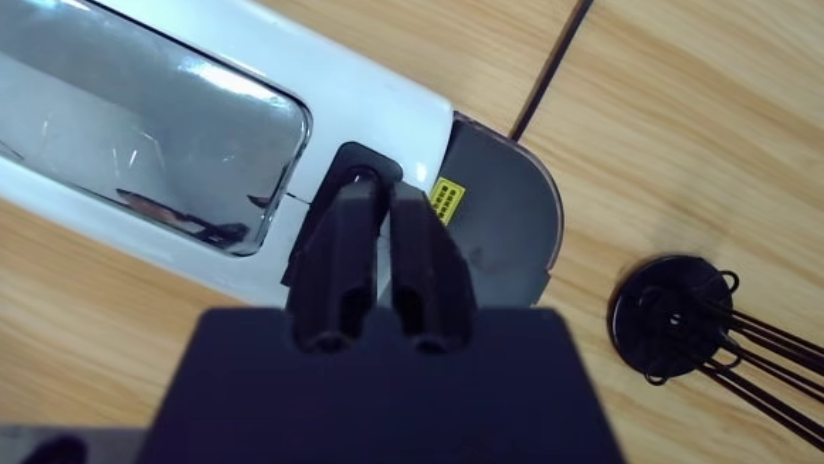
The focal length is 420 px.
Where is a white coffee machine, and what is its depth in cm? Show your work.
Location: (128, 95)
Endpoints: (147, 259), (261, 8)
Span in pixels = sqrt((261 - 147)^2 + (259 - 8)^2) = 276 px
True span ≈ 8.5 cm
Distance = focal length * true span / span in pixels = 420 * 8.5 / 276 = 12.9 cm
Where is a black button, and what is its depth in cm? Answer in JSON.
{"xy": [349, 168], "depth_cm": 11.8}
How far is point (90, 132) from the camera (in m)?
0.119
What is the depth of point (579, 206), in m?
0.354
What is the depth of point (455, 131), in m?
0.173
